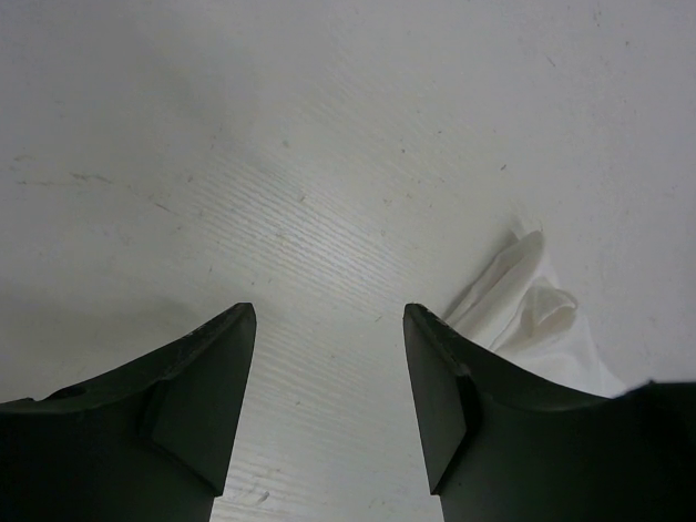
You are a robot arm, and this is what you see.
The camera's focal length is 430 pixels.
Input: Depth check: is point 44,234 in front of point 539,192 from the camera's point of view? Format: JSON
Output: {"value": true}
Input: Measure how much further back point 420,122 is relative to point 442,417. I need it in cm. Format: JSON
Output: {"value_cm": 14.2}
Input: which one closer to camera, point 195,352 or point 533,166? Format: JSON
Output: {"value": "point 195,352"}
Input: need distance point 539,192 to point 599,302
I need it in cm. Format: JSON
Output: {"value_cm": 10.9}
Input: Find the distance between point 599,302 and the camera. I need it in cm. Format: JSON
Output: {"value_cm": 33.1}
